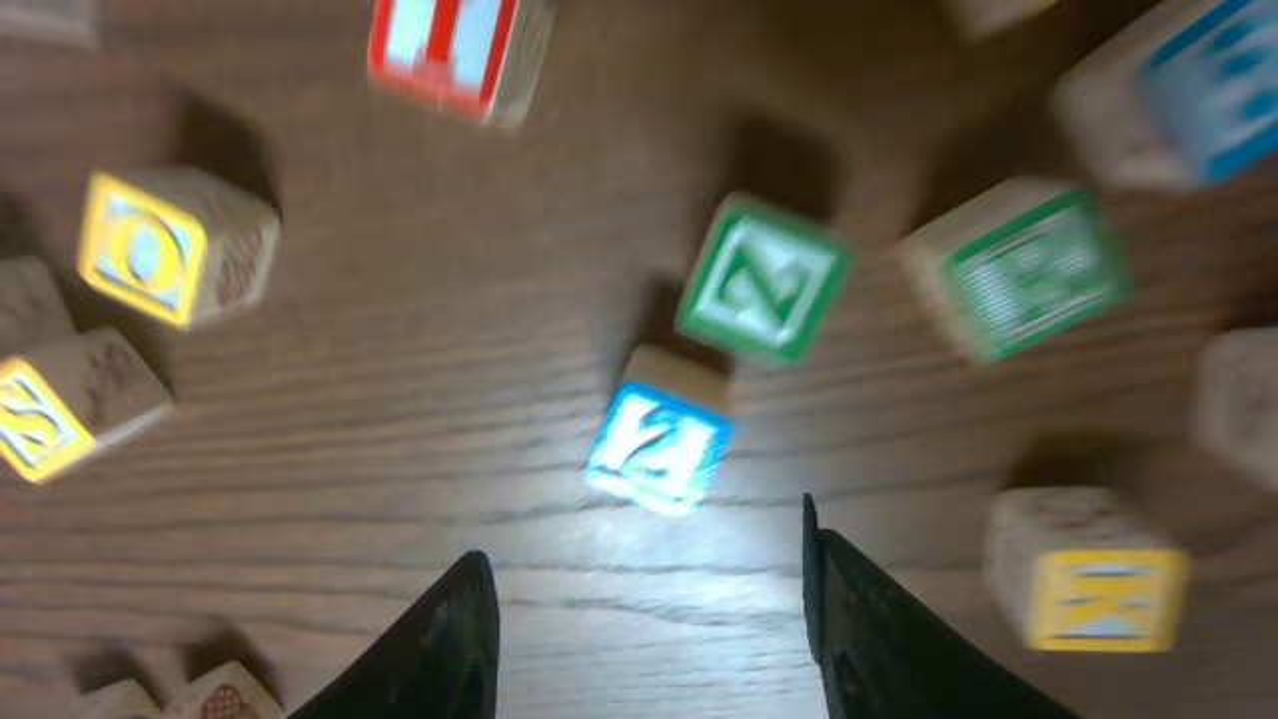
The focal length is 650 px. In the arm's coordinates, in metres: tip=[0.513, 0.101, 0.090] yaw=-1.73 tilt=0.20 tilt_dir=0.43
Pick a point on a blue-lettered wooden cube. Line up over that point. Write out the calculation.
Blue-lettered wooden cube: at (659, 452)
Where the gripper would land: (663, 429)
Gap right in the picture ≈ -0.001 m
Gap up in the picture ≈ -0.006 m
Picture right, in the arm's axes = (cos(yaw), sin(yaw)) = (cos(-1.73), sin(-1.73)) = (-0.159, -0.987)
Picture up, in the arm's axes = (-sin(yaw), cos(yaw)) = (0.987, -0.159)
Move = gap right · picture right + gap up · picture up = -0.001 · (-0.159, -0.987) + (-0.006) · (0.987, -0.159) = (-0.006, 0.002) m
Target = tip + move = (0.513, 0.101) + (-0.006, 0.002) = (0.507, 0.103) m
Length of the move = √((-0.006)² + 0.002²) = 0.006 m
Lined up before the move (within 0.02 m)? 0.006 < 0.02, so yes
